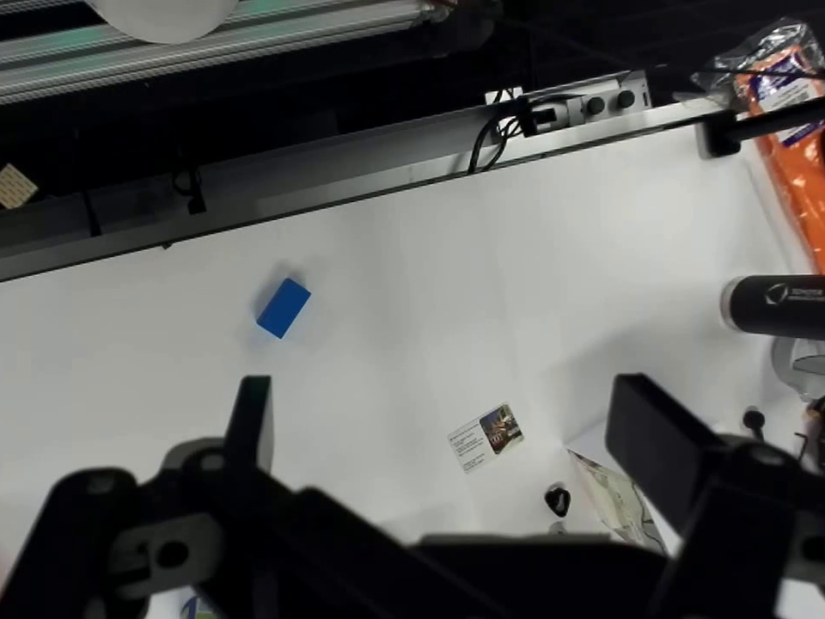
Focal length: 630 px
How long does the card at <489, 435> measure from end to end?
0.083 metres

Width of the card at <489, 435> please.
0.053 metres

Let me check the distance from the card at <489, 435> to the blue block at <283, 308>.
0.291 metres

